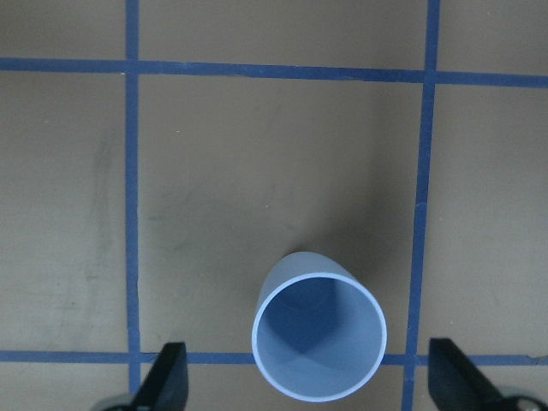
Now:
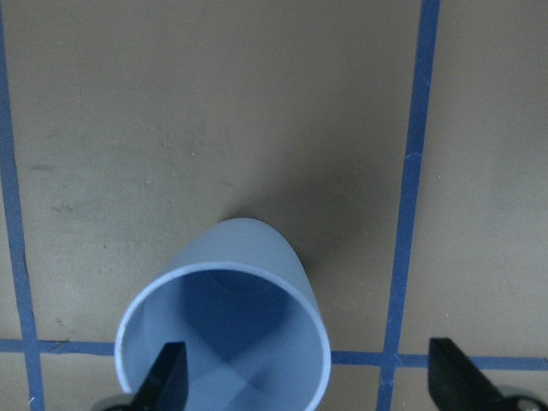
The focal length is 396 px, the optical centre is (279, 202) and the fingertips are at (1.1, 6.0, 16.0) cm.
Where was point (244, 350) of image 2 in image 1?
[313, 346]
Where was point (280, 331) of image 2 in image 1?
[340, 330]
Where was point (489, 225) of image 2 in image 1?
[477, 253]
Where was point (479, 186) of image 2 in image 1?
[468, 225]
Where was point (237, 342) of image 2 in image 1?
[307, 341]
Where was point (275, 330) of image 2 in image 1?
[336, 329]
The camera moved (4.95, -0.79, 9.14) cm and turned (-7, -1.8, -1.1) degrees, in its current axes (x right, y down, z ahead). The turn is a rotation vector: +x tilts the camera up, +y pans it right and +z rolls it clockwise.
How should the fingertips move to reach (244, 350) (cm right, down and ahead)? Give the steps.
In image 1: (313, 346)
Lens distortion: small
Corrected for the turn = (313, 346) rotated by (7, 1.8, 1.1) degrees = (322, 294)
Disparity in x = 322 - 244 = 78 px
Pixels from centre = 322 - 279 = 43 px
Depth = (focal length * move right - pixels from centre * move ahead) / disparity = (396 * 4.95 - 43 * 9.14) / 78 = (1960.2 - 393.02) / 78 = 1567.18 / 78 = 20.1 cm
Right of the camera = (x - centre x) * depth / focal length = (244 - 279) * 20.1 / 396 = -1.8 cm
Down from the camera = (y - centre y) * depth / focal length = (350 - 202) * 20.1 / 396 = 7.5 cm
From the fingertips = (right, down, depth) - fingertips = (-1.8, 7.5, 20.1) - (1.1, 6.0, 16.0) = (-2.9, 1.5, 4.1) cm
If I closed now, would that point be between the fingertips? no
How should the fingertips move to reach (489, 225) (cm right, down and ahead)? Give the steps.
In image 1: (477, 253)
Lens distortion: small
Corrected for the turn = (477, 253) rotated by (7, 1.8, 1.1) degrees = (490, 209)
Disparity in y = 209 - 225 = -16 px
Pixels from centre = 209 - 202 = 7 px
Depth = (focal length * move down - pixels from centre * move ahead) / disparity = (396 * (-0.79) - 7 * 9.14) / (-16) = (-312.84 - 63.98) / (-16) = -376.82 / (-16) = 23.6 cm
Right of the camera = (x - centre x) * depth / focal length = (489 - 279) * 23.6 / 396 = 12.5 cm
Down from the camera = (y - centre y) * depth / focal length = (225 - 202) * 23.6 / 396 = 1.4 cm
From the fingertips = (right, down, depth) - fingertips = (12.5, 1.4, 23.6) - (1.1, 6.0, 16.0) = (11.4, -4.6, 7.6) cm
If I closed now, would that point be between the fingertips? no
